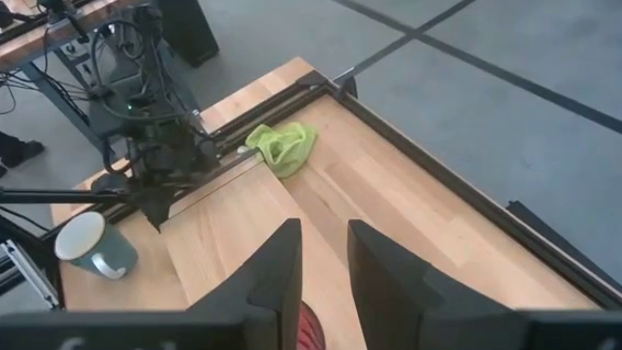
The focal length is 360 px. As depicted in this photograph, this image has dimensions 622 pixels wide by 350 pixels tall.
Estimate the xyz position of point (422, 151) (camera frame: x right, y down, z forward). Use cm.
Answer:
(21.5, -4.4, 69.9)

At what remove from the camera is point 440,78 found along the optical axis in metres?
2.139

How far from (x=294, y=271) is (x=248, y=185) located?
504mm

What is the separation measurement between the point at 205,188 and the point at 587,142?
5.834ft

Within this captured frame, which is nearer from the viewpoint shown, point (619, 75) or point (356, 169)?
point (356, 169)

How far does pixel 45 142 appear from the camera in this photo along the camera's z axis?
247.4cm

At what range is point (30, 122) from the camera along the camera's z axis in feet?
8.750

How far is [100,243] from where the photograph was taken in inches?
23.77

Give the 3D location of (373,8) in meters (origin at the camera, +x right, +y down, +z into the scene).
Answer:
(0.492, -1.304, 2.812)

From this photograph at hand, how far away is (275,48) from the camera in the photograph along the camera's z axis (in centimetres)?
275.5

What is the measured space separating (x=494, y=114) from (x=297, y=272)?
2.050m

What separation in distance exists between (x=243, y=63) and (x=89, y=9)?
1.194m

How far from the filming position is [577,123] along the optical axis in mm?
1724

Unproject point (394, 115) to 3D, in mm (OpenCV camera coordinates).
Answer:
(468, -331, 2019)

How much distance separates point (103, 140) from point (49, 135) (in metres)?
2.557

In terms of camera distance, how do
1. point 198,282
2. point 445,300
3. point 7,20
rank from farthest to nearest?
point 7,20 → point 198,282 → point 445,300

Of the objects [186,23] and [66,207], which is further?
[186,23]

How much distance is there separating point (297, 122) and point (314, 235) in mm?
419

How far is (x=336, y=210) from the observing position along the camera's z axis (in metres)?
0.681

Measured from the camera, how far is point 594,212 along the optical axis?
4.722 feet

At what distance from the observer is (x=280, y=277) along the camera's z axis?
0.069 m

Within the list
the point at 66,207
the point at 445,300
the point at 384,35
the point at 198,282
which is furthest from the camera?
the point at 384,35

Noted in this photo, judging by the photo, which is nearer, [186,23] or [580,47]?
[580,47]
